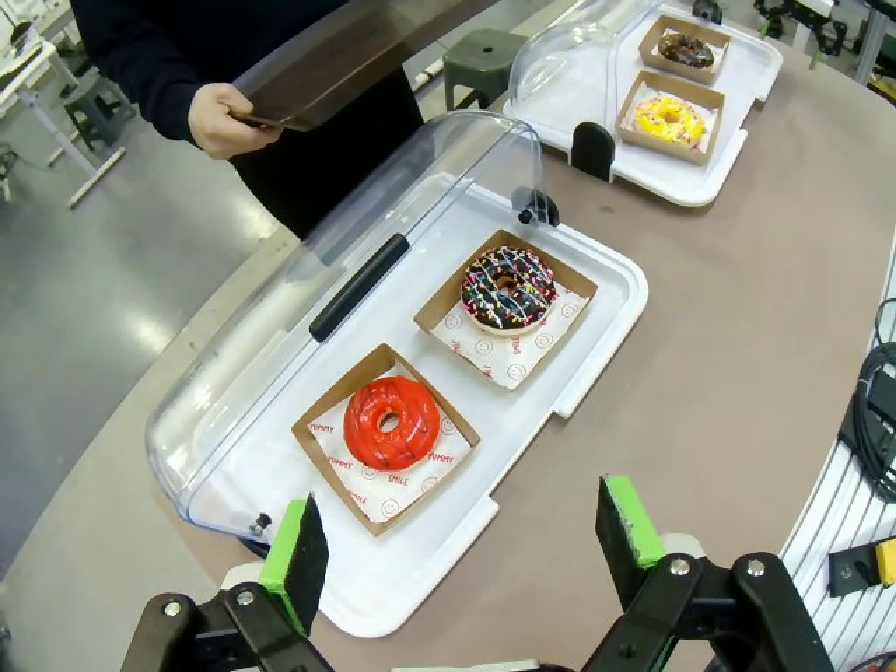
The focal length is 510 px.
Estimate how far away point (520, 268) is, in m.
0.503
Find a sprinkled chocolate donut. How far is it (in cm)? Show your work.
Position in the image: (508, 290)
Opposite edges: (476, 321), (538, 259)
Span in pixels = sqrt((538 - 476)^2 + (321 - 259)^2) = 88 px
Actual span ≈ 8.8 cm
Depth = focal length * actual span / span in pixels = 510 * 8.8 / 88 = 51.0 cm
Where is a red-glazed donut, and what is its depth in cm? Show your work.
Position in the image: (381, 448)
Opposite edges: (392, 377), (392, 471)
Span in pixels = 471 - 377 = 94 px
Actual span ≈ 8.8 cm
Depth = focal length * actual span / span in pixels = 510 * 8.8 / 94 = 47.7 cm
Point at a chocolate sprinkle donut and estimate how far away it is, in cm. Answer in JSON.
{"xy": [686, 49], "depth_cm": 62.4}
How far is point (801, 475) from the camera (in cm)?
39.9
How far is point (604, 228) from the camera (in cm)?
55.5
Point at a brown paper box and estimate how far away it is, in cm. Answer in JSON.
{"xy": [689, 91], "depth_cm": 60.0}
